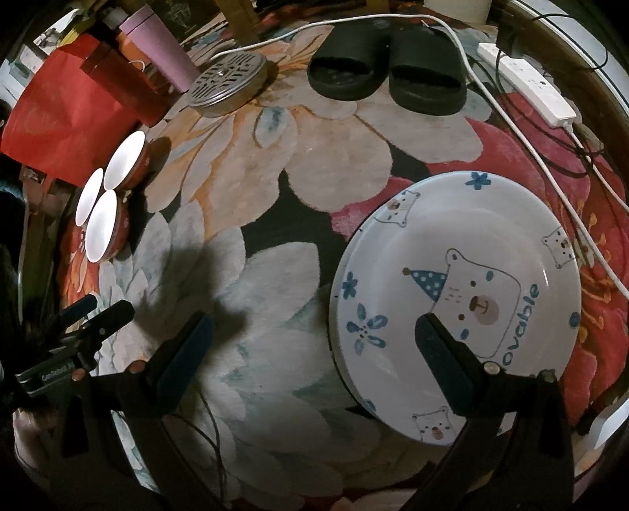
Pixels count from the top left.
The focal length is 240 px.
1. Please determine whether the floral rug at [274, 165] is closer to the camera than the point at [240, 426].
no
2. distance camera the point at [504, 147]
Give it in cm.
18.6 cm
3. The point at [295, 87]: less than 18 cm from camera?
no
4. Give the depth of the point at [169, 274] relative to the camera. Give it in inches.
9.8 in
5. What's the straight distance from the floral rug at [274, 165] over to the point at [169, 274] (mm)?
175 mm
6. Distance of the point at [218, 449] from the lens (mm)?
182 mm
